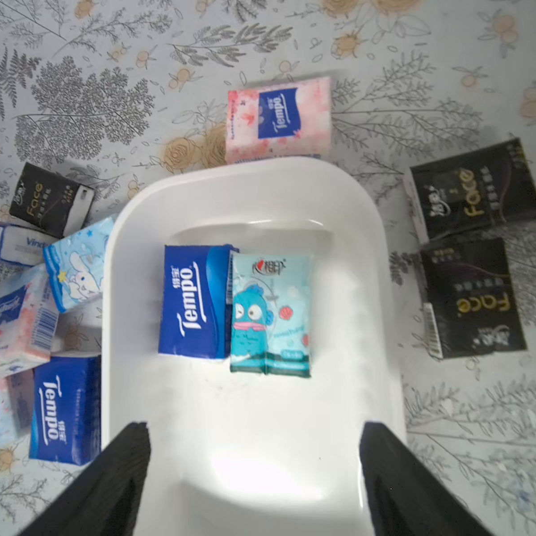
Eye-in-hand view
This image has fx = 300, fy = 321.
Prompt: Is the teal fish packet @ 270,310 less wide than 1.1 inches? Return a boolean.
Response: false

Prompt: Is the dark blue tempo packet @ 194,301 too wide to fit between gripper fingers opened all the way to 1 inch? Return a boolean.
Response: true

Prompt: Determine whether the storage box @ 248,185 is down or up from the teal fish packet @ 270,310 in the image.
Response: up

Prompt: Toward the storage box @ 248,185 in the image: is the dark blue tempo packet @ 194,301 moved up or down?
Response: up

